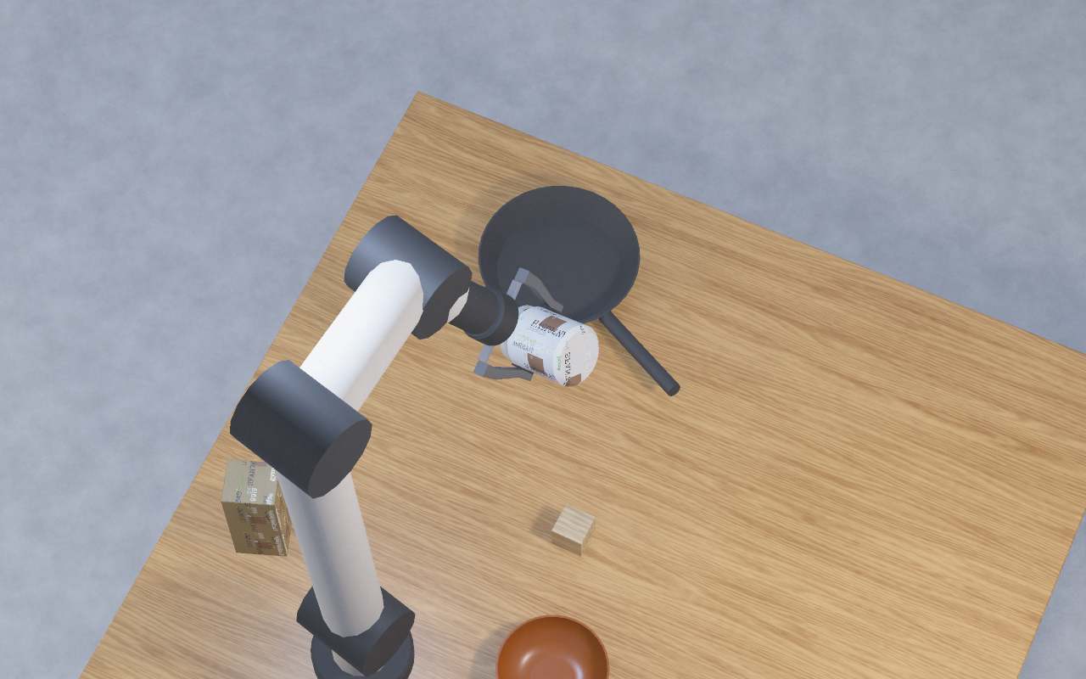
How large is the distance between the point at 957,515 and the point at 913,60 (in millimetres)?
1440

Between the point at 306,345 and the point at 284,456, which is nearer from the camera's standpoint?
the point at 284,456

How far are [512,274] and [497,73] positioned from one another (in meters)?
1.101

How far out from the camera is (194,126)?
4.861 metres

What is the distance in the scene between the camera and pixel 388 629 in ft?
11.236

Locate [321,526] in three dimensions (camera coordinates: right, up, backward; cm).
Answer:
(-26.1, -22.1, -307.2)

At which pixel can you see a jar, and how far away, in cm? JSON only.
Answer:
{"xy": [552, 345], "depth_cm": 339.1}

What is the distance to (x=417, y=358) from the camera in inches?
150.70

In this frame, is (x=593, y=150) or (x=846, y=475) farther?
(x=593, y=150)

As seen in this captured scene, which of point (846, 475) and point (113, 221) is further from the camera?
point (113, 221)

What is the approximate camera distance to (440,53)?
194.13 inches

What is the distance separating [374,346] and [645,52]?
6.614ft

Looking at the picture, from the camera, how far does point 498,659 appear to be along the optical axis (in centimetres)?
356.5

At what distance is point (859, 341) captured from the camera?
150.95 inches

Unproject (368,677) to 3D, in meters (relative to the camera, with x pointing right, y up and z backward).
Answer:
(-0.239, -0.463, -3.565)

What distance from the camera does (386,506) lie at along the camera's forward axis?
146.45 inches

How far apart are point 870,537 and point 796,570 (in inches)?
4.69

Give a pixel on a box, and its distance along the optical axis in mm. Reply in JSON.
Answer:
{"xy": [255, 508], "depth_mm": 3540}

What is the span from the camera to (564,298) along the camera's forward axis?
12.687 feet
